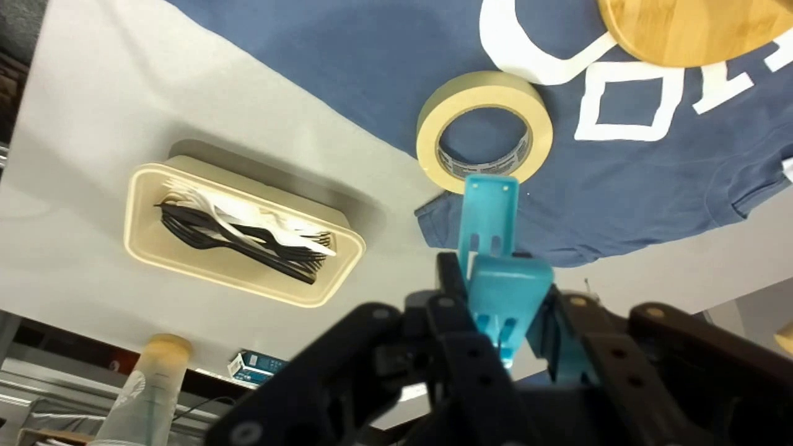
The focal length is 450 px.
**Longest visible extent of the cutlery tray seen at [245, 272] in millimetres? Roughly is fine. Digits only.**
227

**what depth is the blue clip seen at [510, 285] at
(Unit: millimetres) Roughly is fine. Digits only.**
139

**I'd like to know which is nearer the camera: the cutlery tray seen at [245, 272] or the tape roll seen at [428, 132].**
tape roll

